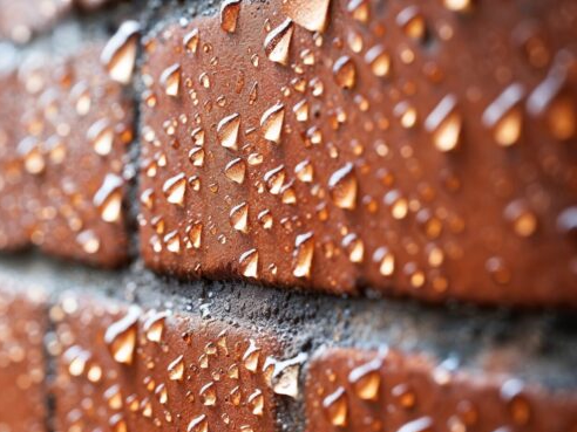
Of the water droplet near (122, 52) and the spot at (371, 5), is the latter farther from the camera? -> No
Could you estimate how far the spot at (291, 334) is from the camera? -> Approx. 34.3 centimeters
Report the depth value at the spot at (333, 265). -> Approx. 32.5 centimeters
